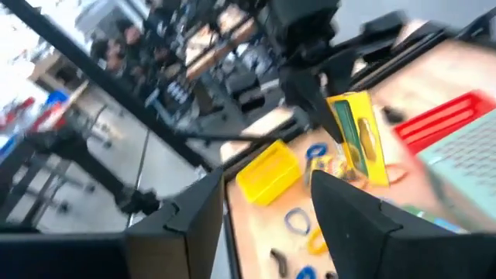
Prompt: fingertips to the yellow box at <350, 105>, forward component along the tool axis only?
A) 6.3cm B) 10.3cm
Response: B

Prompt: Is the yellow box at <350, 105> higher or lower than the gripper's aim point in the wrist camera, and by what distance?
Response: up: 1.0cm

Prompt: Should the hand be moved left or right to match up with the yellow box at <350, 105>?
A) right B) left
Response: A

